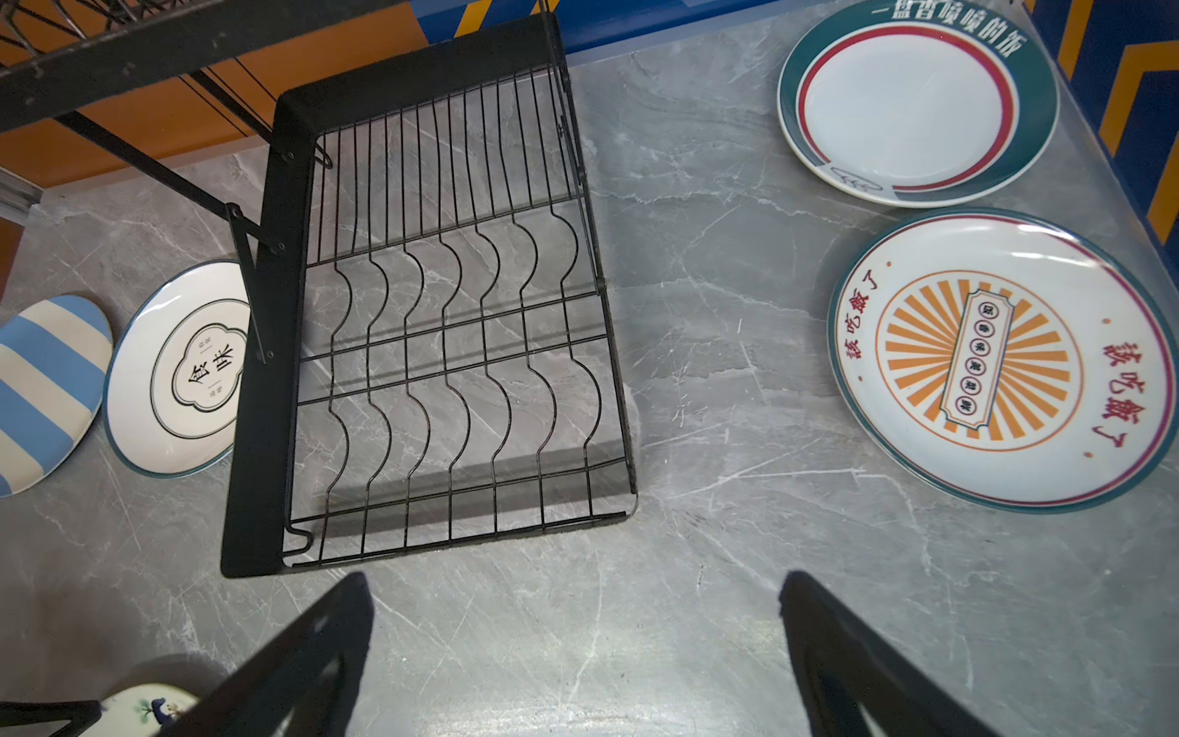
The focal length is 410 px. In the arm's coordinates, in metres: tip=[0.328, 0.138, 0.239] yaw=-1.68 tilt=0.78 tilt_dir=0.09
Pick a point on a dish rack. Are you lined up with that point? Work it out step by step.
Dish rack: at (261, 447)
Where the gripper would land, going straight down: (636, 528)
Error right in the image ≈ -0.283 m
Error up in the image ≈ 0.051 m
Image right, in the arm's axes = (cos(yaw), sin(yaw)) = (cos(-1.68), sin(-1.68)) = (-0.109, -0.994)
Image up, in the arm's axes = (-sin(yaw), cos(yaw)) = (0.994, -0.109)
Move = error right × image right + error up × image up = -0.283 × (-0.109, -0.994) + 0.051 × (0.994, -0.109) = (0.082, 0.276) m
Goal = tip + move = (0.328, 0.138) + (0.082, 0.276) = (0.410, 0.414) m
Length of the move = √(0.082² + 0.276²) = 0.288 m
Lined up (within 0.02 m)? 0.288 ≥ 0.02, so no
